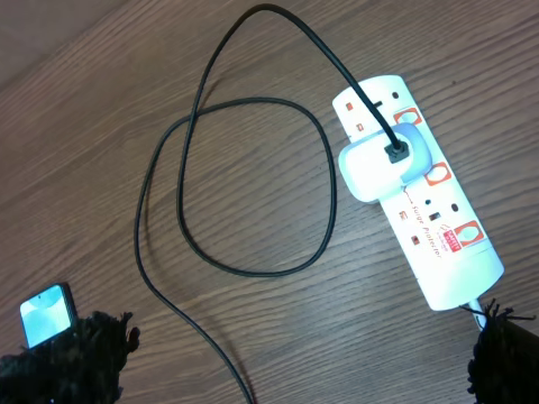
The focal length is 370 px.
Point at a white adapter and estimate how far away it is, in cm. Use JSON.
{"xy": [377, 163], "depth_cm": 28.3}
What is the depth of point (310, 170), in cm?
36.1
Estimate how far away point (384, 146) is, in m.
0.281
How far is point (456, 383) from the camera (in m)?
0.304
